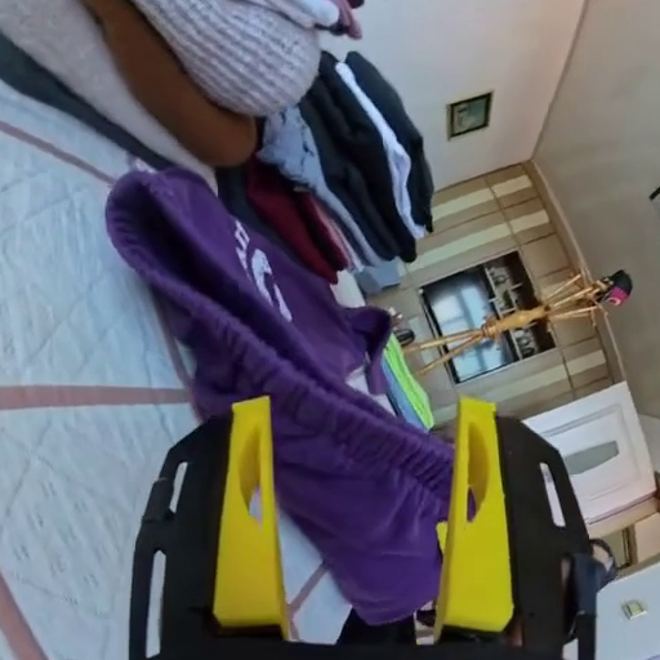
When the spot at 462,190 and the spot at 404,222 are compared by distance to the camera, the closer is the spot at 404,222.
Weighing the spot at 505,267 against the spot at 23,476 for camera distance, the nearer is the spot at 23,476.
Judging by eye, the spot at 616,252 is 3.35 metres from the camera.
From the viewpoint of this photo, the spot at 342,258 is 0.81 metres away.
The camera sees the spot at 384,295 at a depth of 5.05 metres.
